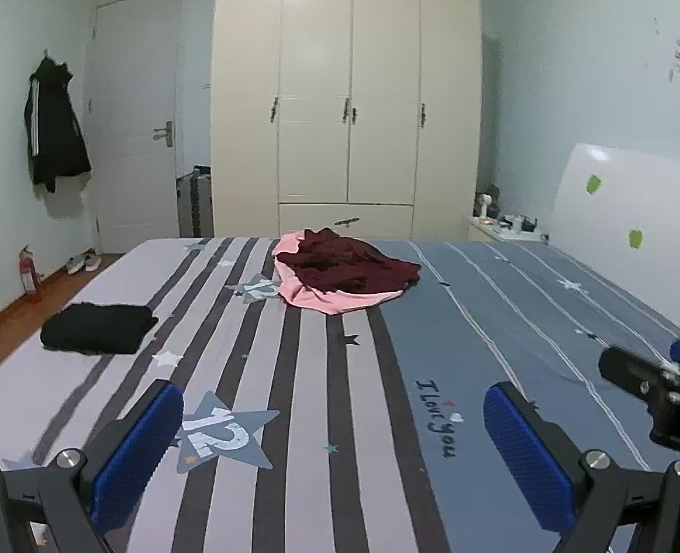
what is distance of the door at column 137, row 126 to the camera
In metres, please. It's 2.23 m away.
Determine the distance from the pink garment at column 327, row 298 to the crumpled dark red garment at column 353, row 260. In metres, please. Best guess: 0.21 m.
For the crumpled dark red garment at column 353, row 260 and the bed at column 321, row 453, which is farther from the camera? That's the crumpled dark red garment.
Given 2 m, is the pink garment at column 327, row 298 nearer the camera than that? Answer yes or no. Yes.
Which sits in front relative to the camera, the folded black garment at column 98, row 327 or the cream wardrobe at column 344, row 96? Pretty sure it's the folded black garment.
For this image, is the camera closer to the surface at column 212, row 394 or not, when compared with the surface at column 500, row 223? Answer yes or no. Yes.
